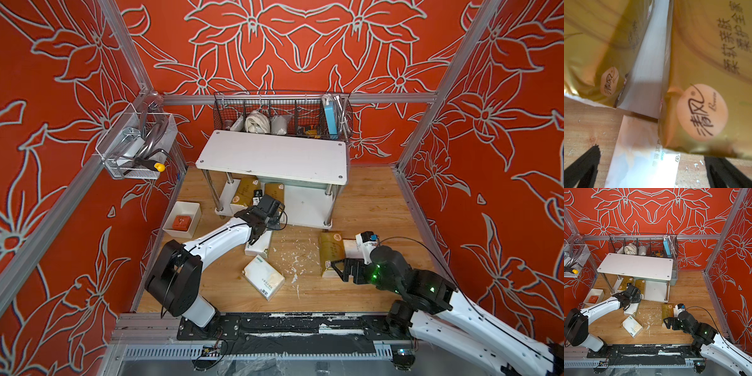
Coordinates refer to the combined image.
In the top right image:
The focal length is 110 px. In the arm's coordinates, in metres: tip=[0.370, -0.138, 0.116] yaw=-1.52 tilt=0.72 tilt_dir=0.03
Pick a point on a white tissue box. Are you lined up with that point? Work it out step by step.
White tissue box: at (641, 162)
Where the gripper would land if lowered vertically: (649, 140)
Gap right in the image ≈ -0.010 m
Gap up in the image ≈ -0.025 m
Image right, in the arm's axes = (cos(yaw), sin(yaw)) = (cos(-1.52), sin(-1.52)) = (0.051, -0.999)
Image up, in the arm's axes = (-sin(yaw), cos(yaw)) = (0.999, 0.051)
Move = gap right × image right + gap up × image up = -0.010 × (0.051, -0.999) + (-0.025) × (0.999, 0.051) = (-0.025, 0.009) m
Goal = tip + move = (0.370, -0.138) + (-0.025, 0.009) = (0.345, -0.129) m
Distance to move = √((-0.025)² + 0.009²) = 0.027 m
Lined up (within 0.02 m)? 0.027 ≥ 0.02, so no
